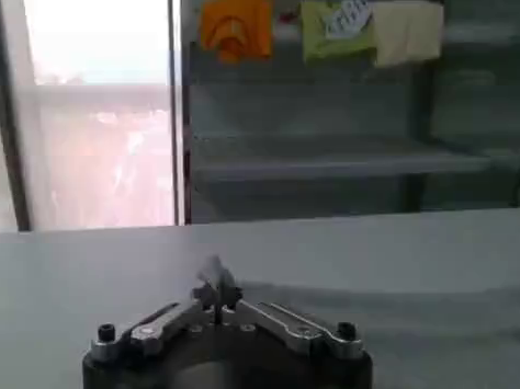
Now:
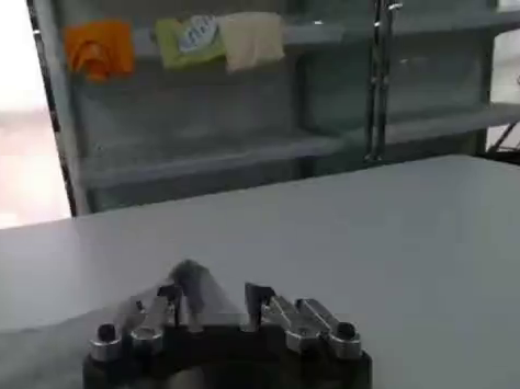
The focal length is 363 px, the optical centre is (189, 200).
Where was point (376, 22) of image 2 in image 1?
out of view
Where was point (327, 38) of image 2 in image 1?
[486, 40]
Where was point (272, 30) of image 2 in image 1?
[433, 22]
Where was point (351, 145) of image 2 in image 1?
[494, 166]
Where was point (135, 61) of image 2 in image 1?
[273, 45]
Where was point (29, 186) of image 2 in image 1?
[109, 170]
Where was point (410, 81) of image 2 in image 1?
out of view
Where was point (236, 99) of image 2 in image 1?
[349, 100]
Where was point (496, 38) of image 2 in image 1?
out of view
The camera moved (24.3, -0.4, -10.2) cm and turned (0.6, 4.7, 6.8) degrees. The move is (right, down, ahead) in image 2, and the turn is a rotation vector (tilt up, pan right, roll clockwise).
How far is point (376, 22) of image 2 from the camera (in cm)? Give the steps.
In image 1: out of view, so can't triangulate
Estimated depth ≈ 103.3 cm
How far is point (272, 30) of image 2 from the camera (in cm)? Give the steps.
In image 1: (433, 22)
Lens distortion: small
Without the rotation = (433, 22) rotated by (-0.6, -4.7, -6.8) degrees = (370, 10)
Disparity in x = 370 − 272 = 98 px
Pixels from centre = 370 − 189 = 181 px
Depth = (focal length × move right − pixels from centre × move ahead) ÷ disparity = (363 × 24.3 − 181 × (-10.2)) ÷ 98 = (8820.9 − (-1846.2)) ÷ 98 = 10667.1 ÷ 98 = 108.8 cm
